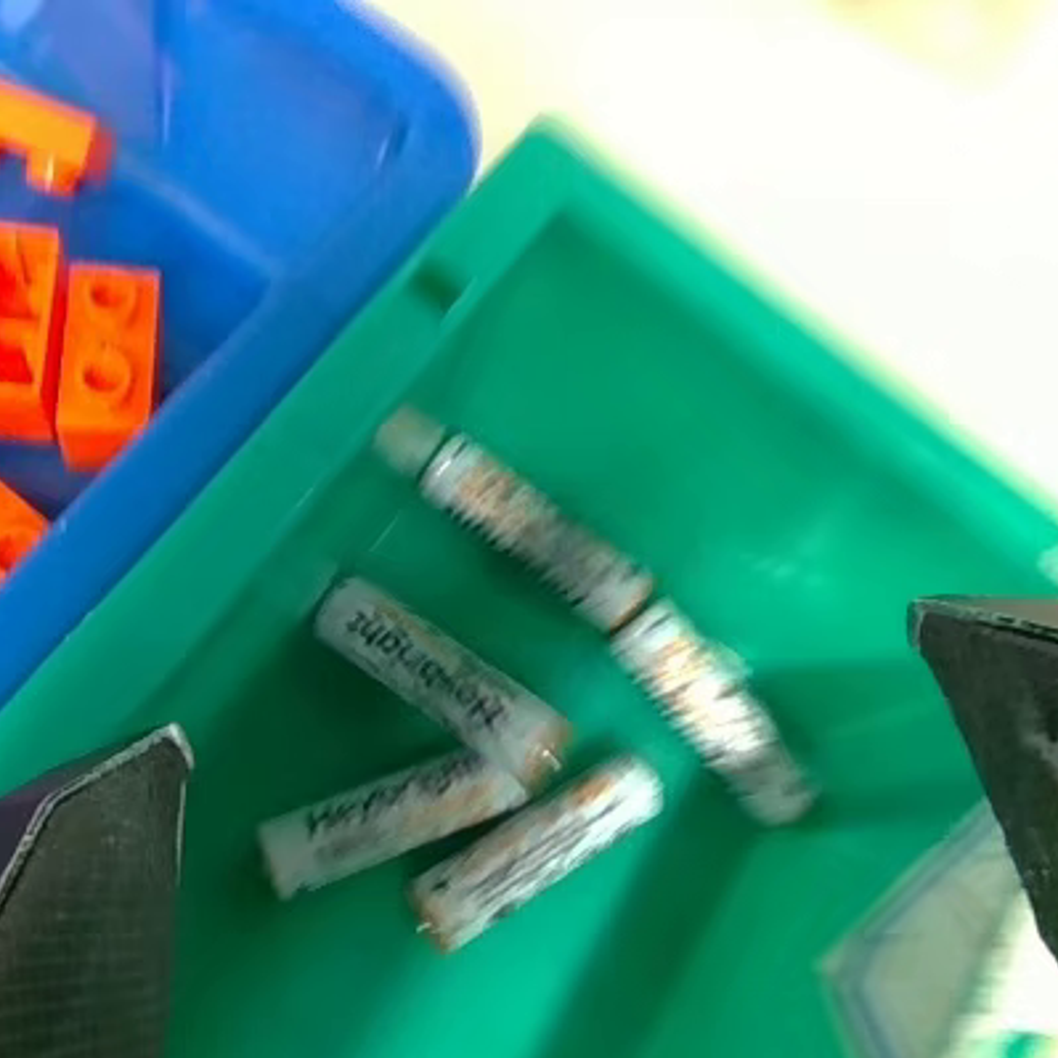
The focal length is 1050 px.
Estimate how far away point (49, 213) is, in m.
0.211
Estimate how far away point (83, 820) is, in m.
0.081
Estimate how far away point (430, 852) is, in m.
0.201
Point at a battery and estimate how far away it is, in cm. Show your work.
Position in the image: (526, 855)
Edge pixels: (420, 925), (651, 770)
Size in the image = √((651 - 420)² + (925 - 770)²) = 278 px
Actual size ≈ 5.4 cm
Depth = focal length · actual size / size in the image = 1050 · 5.4 / 278 = 20.4 cm
